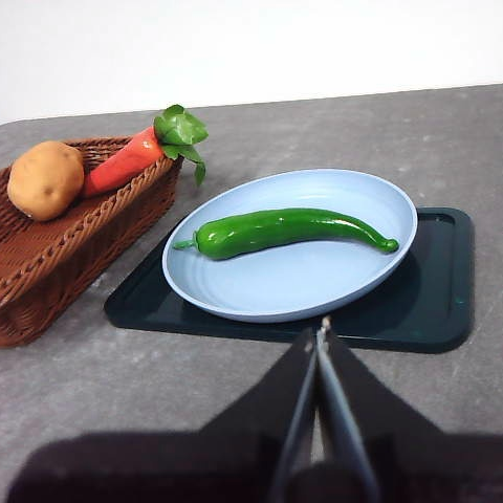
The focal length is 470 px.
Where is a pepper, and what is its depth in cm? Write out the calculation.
Position in the image: (283, 230)
Edge pixels: (192, 237), (375, 229)
Apparent size = √((375 − 192)² + (237 − 229)²) = 183 px
Real size ≈ 14.5 cm
Depth = focal length × real size / apparent size = 470 × 14.5 / 183 = 37.2 cm
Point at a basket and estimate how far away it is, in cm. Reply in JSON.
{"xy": [47, 263], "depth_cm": 31.9}
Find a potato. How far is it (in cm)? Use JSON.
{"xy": [46, 178], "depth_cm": 45.3}
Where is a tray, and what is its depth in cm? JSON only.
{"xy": [435, 304], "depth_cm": 31.2}
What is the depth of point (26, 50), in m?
0.83
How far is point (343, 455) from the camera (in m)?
0.09
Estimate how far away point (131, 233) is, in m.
0.43
